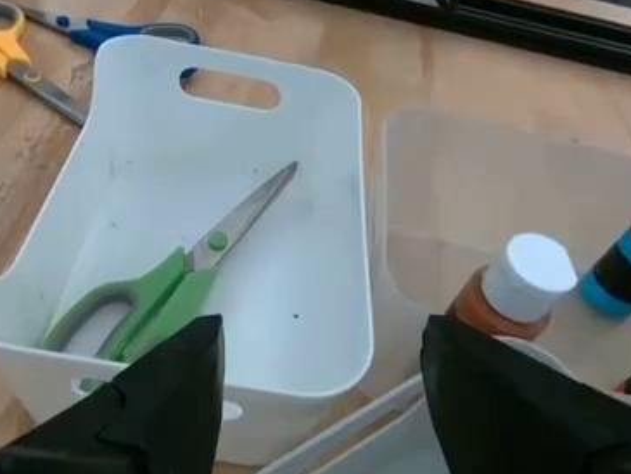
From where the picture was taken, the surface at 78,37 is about forty-one centimetres away.
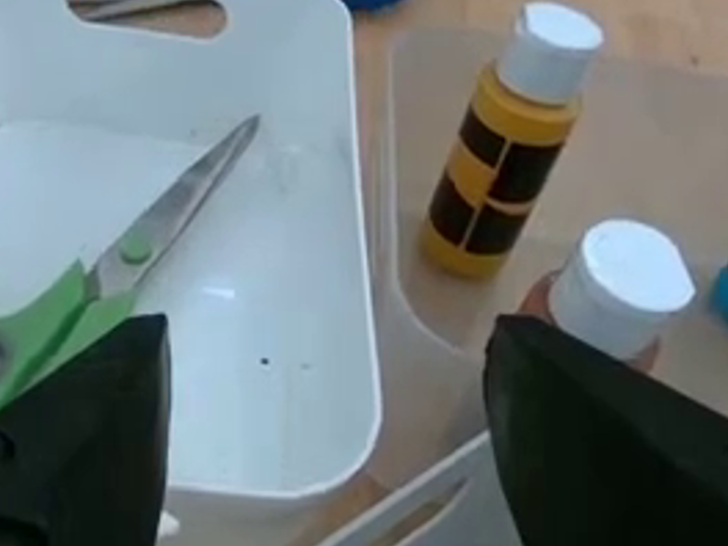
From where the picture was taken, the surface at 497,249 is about thirty-three centimetres away.
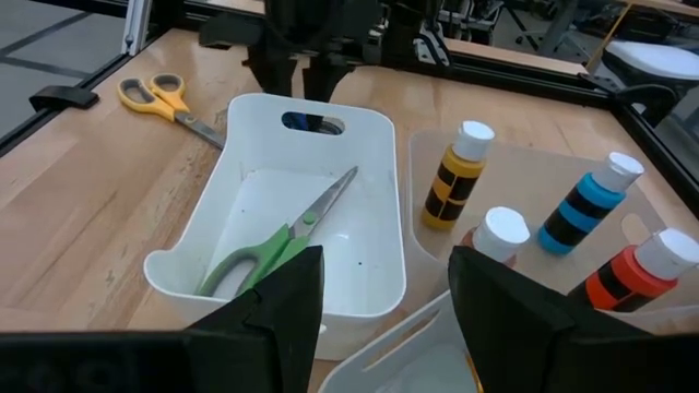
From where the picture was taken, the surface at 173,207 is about thirty centimetres away.
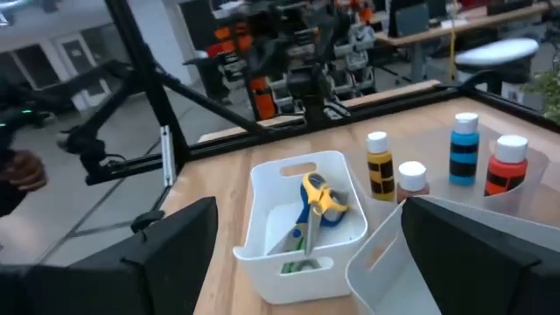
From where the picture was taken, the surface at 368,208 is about thirty-one centimetres away.
